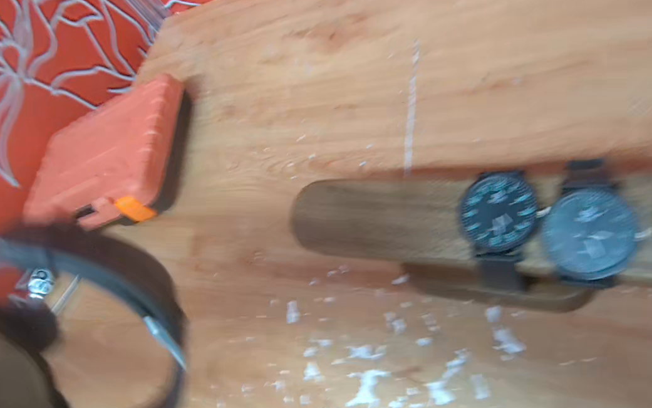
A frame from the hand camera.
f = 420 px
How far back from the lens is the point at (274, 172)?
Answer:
47.1 centimeters
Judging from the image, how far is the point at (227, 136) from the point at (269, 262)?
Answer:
20.3 centimeters
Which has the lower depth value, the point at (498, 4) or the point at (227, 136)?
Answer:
the point at (498, 4)
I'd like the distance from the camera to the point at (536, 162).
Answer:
32.9 centimeters
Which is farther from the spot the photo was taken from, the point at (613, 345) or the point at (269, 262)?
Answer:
the point at (269, 262)
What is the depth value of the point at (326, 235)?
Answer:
28.9 centimeters
